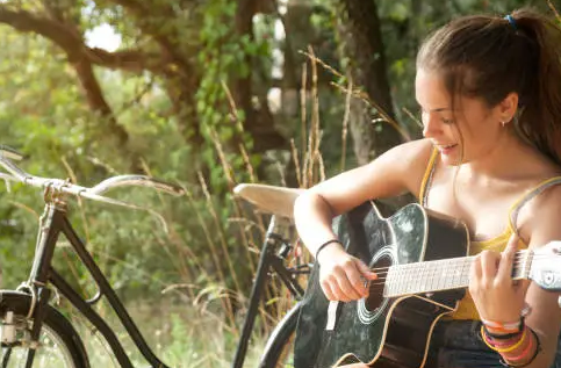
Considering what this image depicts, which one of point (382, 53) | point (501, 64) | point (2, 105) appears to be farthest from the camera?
point (2, 105)

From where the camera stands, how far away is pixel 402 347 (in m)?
2.06

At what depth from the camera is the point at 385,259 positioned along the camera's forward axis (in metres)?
2.22

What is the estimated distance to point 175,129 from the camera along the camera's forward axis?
6.98m

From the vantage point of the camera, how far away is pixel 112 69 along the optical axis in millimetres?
6596

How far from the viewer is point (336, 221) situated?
2.48m

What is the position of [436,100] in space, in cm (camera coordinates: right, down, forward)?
(30, -16, 201)

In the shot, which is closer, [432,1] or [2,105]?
[432,1]

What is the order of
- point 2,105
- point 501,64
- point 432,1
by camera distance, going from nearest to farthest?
point 501,64
point 432,1
point 2,105

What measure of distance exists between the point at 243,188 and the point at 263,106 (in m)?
3.87

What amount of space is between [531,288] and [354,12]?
330 cm

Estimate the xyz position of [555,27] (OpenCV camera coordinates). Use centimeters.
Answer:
(57, -32, 216)

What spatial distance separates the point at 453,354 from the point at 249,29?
13.9ft

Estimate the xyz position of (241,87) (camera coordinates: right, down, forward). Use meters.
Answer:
(-0.23, -0.56, 6.13)

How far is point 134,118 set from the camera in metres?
7.17

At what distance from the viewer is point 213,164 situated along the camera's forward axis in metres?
6.05

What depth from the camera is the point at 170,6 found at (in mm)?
6225

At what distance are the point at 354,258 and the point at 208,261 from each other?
13.4 ft

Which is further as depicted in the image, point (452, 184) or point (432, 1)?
point (432, 1)

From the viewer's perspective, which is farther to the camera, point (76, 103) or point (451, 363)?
point (76, 103)

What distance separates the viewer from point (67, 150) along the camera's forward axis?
662cm

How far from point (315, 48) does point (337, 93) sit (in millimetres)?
361

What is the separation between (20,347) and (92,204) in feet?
12.5
